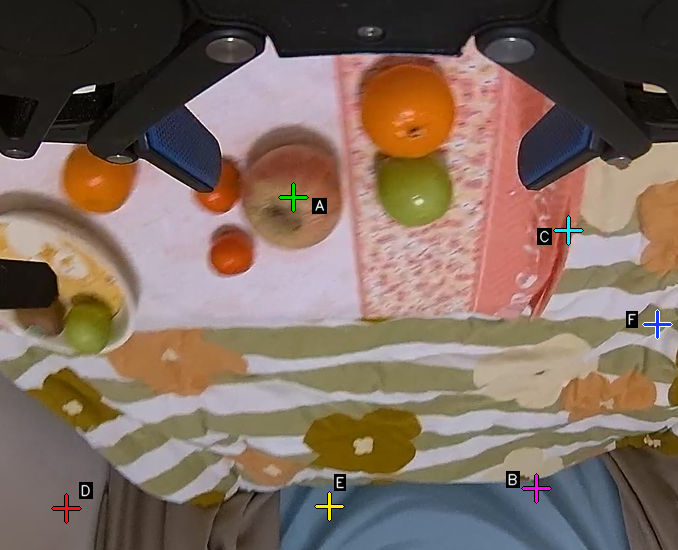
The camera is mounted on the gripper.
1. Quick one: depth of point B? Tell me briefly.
Maybe 137.5 centimeters.
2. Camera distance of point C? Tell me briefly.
The depth is 33.3 centimeters.
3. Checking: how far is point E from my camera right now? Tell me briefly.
It's 147.7 centimeters away.
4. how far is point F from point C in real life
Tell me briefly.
Best guess: 65.3 centimeters.
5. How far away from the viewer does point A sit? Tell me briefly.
Depth: 29.4 centimeters.
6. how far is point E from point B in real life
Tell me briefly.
Roughly 70.9 centimeters.
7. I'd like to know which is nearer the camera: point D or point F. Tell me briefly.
Point F sits closer.
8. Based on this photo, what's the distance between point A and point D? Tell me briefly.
Roughly 142.0 centimeters.
